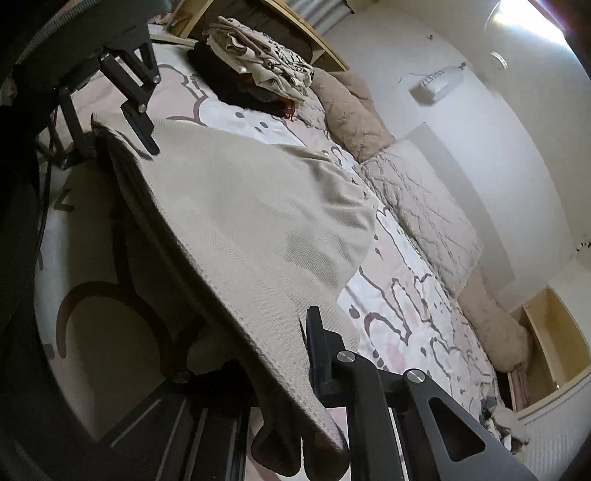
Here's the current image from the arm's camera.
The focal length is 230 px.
From the camera, how far is point [482, 227]? Answer: 1.046 m
Is point [429, 243] farther from the camera than point [228, 191], or is it the other way around? Answer: point [429, 243]
Is point [313, 236] in front of point [148, 120], as seen from the camera? (Y/N) Answer: N
Any idea how far point [482, 227] is from point [106, 268]? Answer: 1.567 m
Compared with point [211, 401], is point [106, 268] closer to the camera? (Y/N) Answer: N
